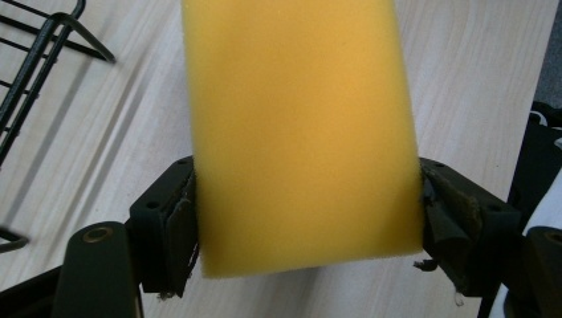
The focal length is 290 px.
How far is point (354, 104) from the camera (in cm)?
8.6
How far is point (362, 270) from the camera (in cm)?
14.6
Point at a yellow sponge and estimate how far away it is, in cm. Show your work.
Location: (306, 166)
Edges: (193, 139), (411, 123)
Span in pixels = √((411 - 193)² + (139 - 123)²) = 219 px
Actual span ≈ 6.8 cm
Distance from the camera = focal length · actual span / span in pixels = 290 · 6.8 / 219 = 9.0 cm
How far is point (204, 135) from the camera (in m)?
0.087
